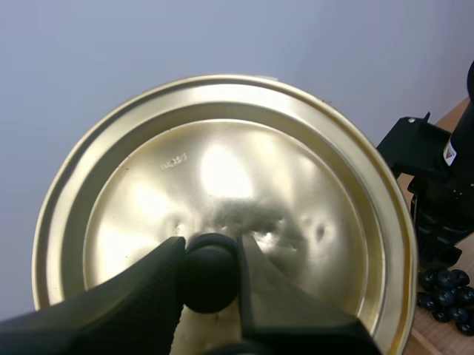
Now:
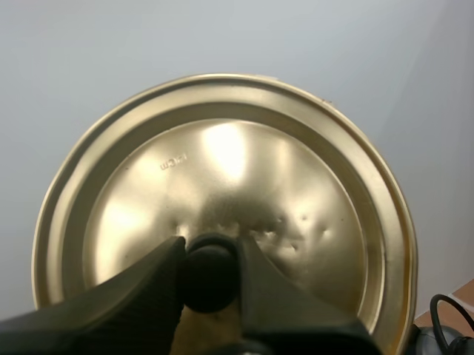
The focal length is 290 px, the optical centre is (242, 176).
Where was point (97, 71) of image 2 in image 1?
out of view
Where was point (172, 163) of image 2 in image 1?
moved
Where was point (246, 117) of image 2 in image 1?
moved
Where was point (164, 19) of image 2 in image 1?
out of view
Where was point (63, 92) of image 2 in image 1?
out of view
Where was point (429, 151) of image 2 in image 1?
out of view
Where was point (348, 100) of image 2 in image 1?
out of view
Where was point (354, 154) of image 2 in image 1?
moved
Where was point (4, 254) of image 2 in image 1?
out of view
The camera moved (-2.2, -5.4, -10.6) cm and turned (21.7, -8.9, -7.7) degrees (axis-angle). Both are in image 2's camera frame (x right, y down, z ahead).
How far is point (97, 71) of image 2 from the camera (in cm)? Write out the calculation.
Match in image 1: out of view, so can't triangulate
Depth by eye ~ 40.2 cm
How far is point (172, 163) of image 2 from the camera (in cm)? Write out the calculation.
Match in image 1: it moved, so can't triangulate
Depth by eye ~ 14.1 cm
